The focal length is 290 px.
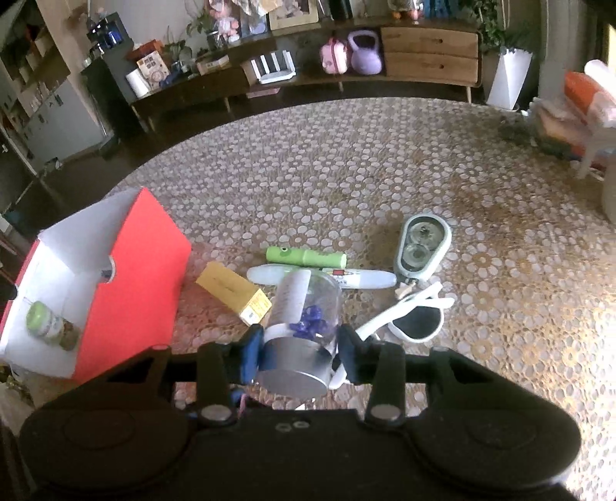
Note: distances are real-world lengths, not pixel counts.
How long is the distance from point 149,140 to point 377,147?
7.434 ft

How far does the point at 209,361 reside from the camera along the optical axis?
0.081 metres

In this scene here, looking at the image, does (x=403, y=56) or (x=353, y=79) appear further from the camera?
(x=353, y=79)

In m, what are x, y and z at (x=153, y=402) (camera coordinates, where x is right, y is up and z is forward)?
(-0.035, -0.033, 0.056)

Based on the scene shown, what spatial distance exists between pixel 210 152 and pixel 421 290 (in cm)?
44.0

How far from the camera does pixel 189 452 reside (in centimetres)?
4.2

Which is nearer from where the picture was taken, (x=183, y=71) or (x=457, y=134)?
(x=457, y=134)

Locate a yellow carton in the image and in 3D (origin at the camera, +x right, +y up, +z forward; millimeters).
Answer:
(235,294), at (-59, -28, 250)

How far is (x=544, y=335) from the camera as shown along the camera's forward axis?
181mm

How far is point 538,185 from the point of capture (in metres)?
0.270

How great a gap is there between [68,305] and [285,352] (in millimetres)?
451

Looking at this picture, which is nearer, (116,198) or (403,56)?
(116,198)

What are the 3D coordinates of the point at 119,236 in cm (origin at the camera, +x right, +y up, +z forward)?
(-16.7, 2.4, 22.4)

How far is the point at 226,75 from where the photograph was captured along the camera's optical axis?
150.4 centimetres

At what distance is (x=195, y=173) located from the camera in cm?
45.9

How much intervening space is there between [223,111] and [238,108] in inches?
5.68

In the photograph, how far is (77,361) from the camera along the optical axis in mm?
155

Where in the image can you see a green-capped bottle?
[50, 326]

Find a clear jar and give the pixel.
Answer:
[303, 328]

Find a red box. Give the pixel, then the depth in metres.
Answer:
(127,284), 0.226 metres

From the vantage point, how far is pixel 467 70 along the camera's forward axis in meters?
1.027
